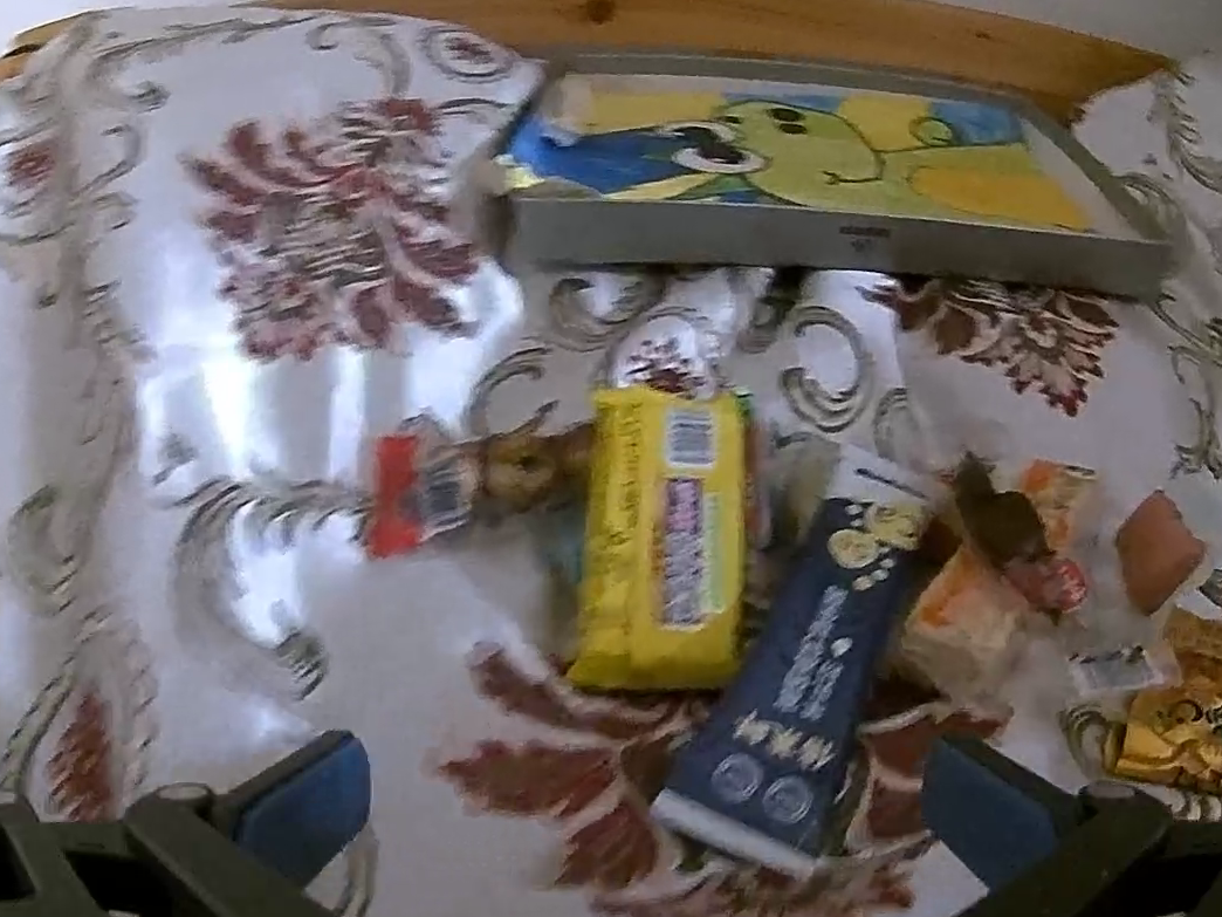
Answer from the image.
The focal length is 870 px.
I want to know how far the blue pack at <798, 654> is from the camera.
A) 0.540 meters
B) 0.255 meters
B) 0.255 meters
What does the yellow pack at <665, 555> measure across?
A) 0.054 meters
B) 0.118 meters
A) 0.054 meters
Identify the one closer to the camera: the flowery cloth at <54, 444> or the tray at <817, 244>.
A) the tray
B) the flowery cloth
B) the flowery cloth
Camera-to-yellow pack at <665, 555> range?
A) 0.145 meters
B) 0.279 meters
C) 0.539 meters
D) 1.042 meters
B) 0.279 meters
